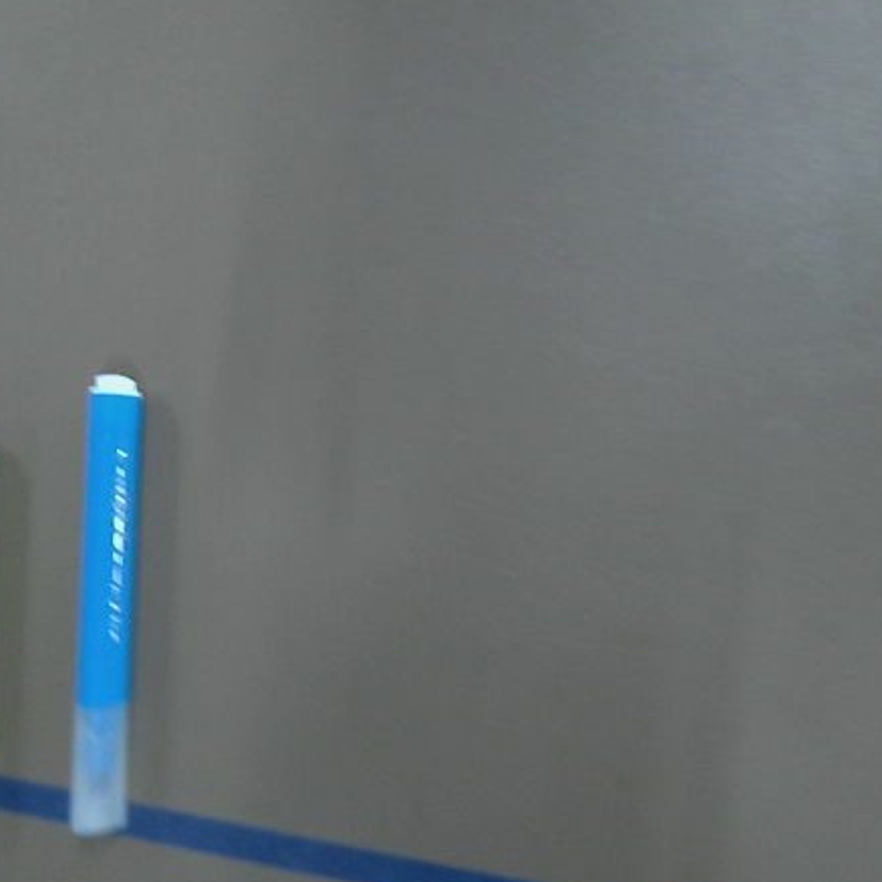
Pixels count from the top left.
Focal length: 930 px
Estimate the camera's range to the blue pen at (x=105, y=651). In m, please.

0.277 metres from the camera.

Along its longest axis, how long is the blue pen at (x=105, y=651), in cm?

Best guess, 13.7 centimetres.

